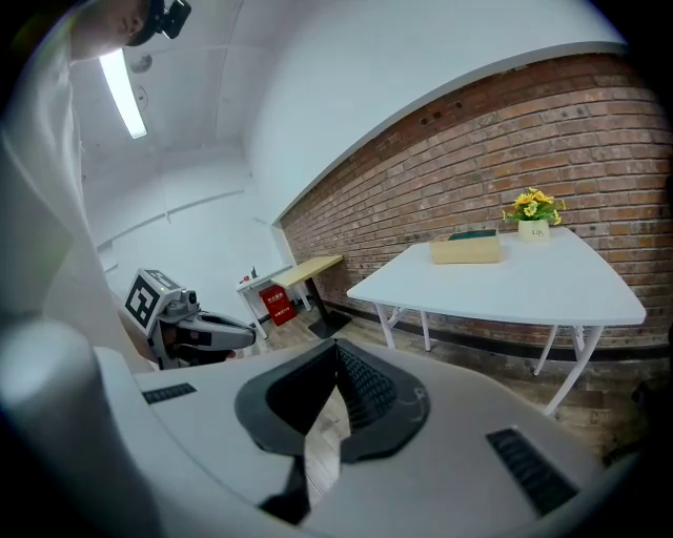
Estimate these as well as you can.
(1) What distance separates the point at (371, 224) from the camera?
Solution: 112.5 cm
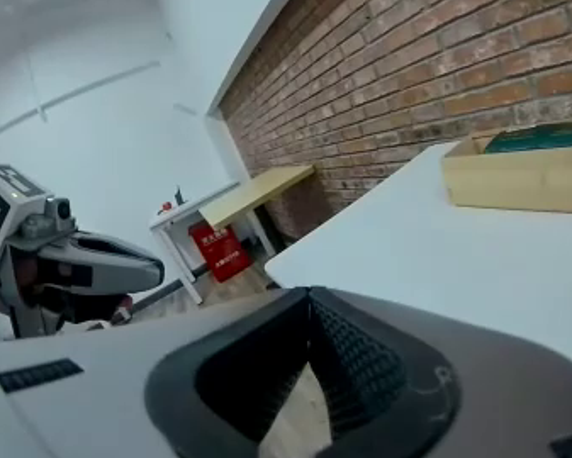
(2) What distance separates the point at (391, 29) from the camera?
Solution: 55.0 cm
